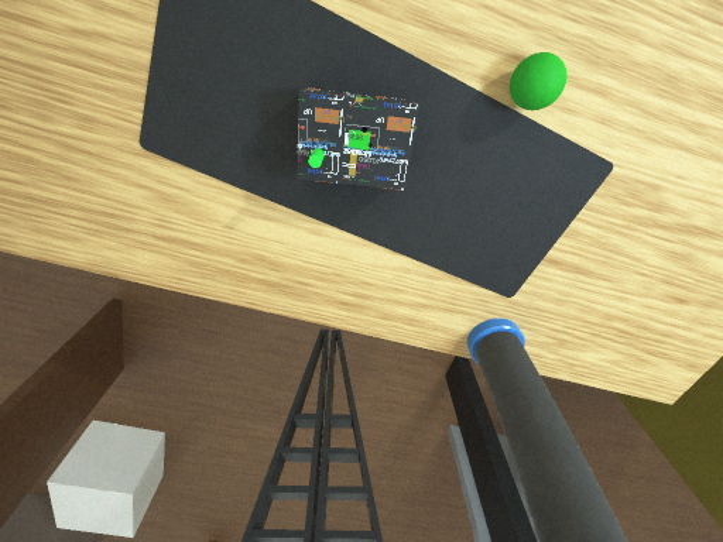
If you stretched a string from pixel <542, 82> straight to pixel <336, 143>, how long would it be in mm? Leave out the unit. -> 222
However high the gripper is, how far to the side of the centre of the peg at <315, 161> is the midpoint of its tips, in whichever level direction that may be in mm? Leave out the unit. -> 35
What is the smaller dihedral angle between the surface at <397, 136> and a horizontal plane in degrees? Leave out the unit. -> 0
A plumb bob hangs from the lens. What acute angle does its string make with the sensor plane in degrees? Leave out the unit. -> 60
